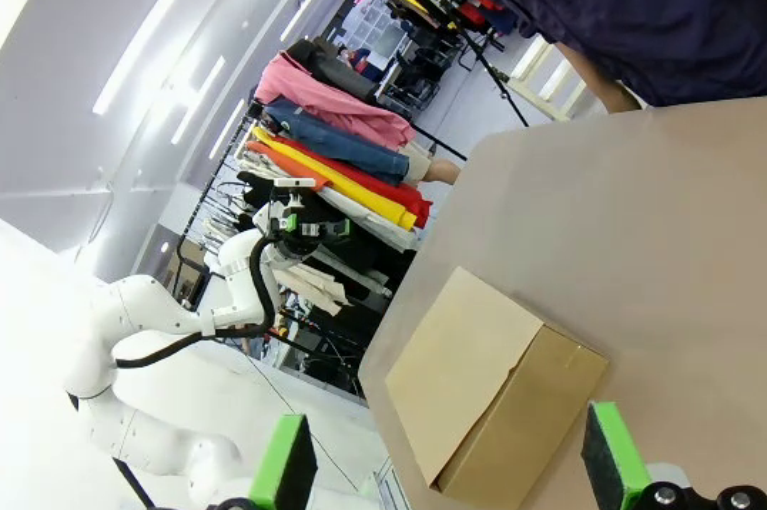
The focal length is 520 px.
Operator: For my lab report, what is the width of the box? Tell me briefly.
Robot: Somewhere near 7.1 inches.
